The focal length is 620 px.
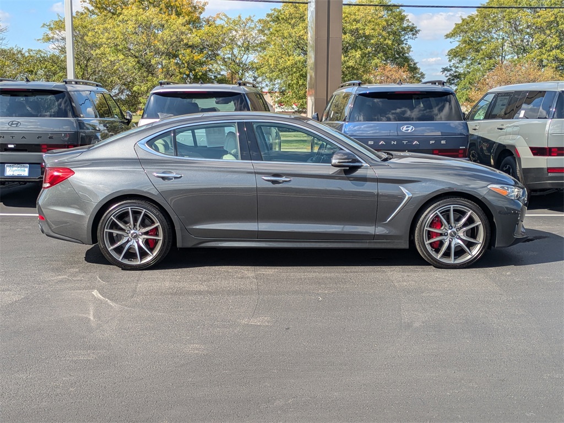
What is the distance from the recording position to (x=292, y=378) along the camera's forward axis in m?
3.84

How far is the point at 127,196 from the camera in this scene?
6.12 meters

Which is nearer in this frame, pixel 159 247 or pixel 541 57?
pixel 159 247

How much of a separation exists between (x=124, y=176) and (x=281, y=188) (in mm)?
1548

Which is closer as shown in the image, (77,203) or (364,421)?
(364,421)

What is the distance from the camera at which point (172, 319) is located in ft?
15.9

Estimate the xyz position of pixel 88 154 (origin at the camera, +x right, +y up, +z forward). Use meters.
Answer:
(-1.97, 0.58, 6.29)

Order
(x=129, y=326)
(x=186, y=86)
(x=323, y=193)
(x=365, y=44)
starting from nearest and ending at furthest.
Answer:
(x=129, y=326), (x=323, y=193), (x=186, y=86), (x=365, y=44)

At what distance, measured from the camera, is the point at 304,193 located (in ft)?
19.8

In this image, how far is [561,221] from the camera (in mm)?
8766

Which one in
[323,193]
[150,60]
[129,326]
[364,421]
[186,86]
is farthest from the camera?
[150,60]

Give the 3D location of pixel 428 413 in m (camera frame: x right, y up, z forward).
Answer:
(0.81, -1.12, 3.42)

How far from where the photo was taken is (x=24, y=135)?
363 inches

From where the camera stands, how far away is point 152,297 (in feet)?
17.6

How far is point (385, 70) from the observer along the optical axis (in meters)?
41.2

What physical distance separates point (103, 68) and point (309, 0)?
42.9 ft

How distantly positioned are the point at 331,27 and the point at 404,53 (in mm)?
39135

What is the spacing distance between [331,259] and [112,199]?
7.70ft

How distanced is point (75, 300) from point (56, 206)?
132 cm

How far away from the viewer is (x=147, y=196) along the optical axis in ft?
19.9

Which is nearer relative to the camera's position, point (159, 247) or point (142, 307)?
point (142, 307)

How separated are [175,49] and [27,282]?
32.7 meters

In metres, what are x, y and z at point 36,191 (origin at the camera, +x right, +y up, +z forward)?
(-4.46, 0.37, 11.25)
